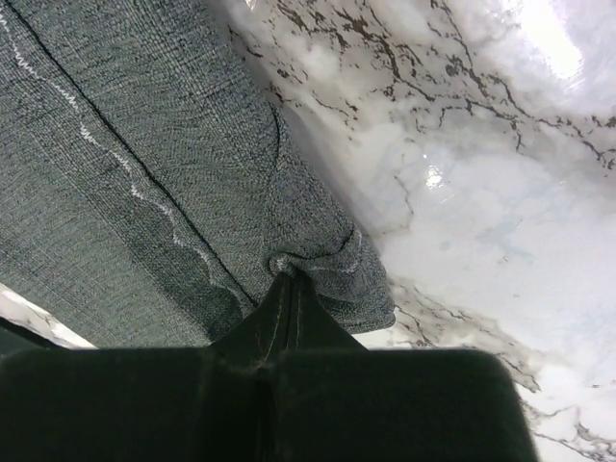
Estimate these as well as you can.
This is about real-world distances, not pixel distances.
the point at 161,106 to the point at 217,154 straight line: 21 mm
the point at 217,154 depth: 116 mm
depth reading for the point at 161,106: 109 mm
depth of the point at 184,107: 107 mm
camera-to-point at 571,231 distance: 122 mm
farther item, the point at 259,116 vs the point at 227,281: the point at 227,281
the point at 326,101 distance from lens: 107 mm
